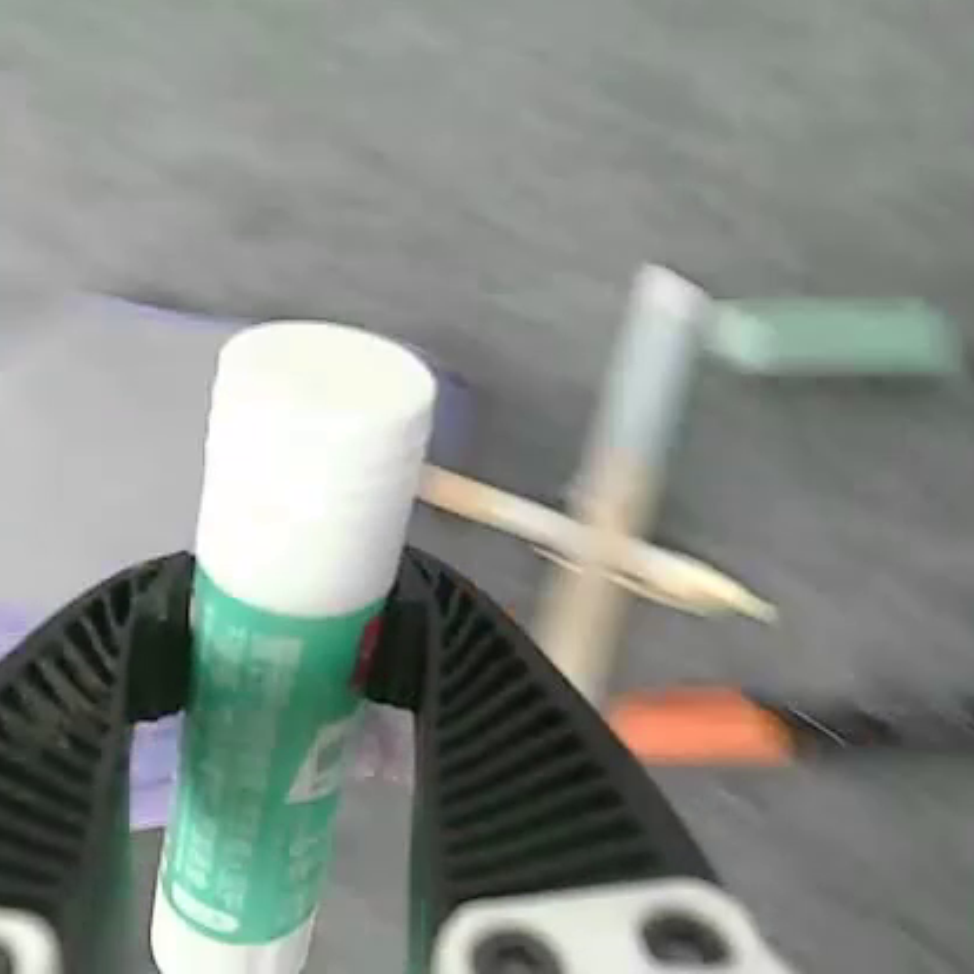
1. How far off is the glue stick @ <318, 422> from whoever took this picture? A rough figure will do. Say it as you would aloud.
Ten centimetres.
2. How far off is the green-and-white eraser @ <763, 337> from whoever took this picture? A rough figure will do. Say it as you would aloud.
Thirty-three centimetres.
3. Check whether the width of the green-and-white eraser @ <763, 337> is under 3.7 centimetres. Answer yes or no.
Yes.
